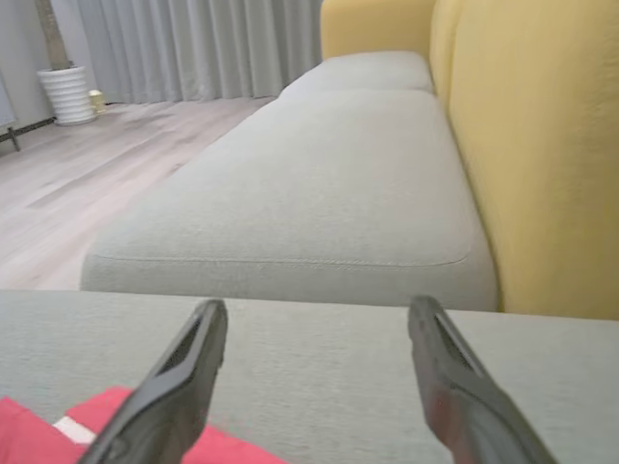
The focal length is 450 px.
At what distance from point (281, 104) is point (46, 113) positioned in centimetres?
274.4

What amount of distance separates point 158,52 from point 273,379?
156.23 inches

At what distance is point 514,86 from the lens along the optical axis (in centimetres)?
56.9

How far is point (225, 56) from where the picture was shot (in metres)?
3.682

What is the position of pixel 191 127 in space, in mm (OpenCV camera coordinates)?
(-729, -642, 2873)

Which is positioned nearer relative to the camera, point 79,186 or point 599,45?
point 599,45

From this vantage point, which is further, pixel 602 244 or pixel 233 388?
pixel 602 244

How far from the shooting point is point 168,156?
7.542 feet

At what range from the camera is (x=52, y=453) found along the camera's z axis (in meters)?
0.186

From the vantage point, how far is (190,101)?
3.798 m

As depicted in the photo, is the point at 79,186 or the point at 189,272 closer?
the point at 189,272

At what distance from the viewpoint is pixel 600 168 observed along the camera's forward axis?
393 mm

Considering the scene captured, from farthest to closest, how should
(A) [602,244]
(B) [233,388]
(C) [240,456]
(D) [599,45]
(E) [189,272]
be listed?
1. (E) [189,272]
2. (A) [602,244]
3. (D) [599,45]
4. (B) [233,388]
5. (C) [240,456]

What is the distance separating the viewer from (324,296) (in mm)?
531

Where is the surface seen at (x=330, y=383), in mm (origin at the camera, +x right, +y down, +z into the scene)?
(14, 100, 289)

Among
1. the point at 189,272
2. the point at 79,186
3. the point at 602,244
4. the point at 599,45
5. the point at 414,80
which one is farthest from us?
the point at 79,186

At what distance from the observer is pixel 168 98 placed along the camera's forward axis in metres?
3.909

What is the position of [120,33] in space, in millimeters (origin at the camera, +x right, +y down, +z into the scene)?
(-1507, -1577, 3737)

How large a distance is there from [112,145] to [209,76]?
1.421 metres

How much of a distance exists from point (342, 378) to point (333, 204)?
0.354m

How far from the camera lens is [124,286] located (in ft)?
1.911

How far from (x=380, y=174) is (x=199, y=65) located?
3408mm

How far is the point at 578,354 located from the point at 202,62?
3836 millimetres
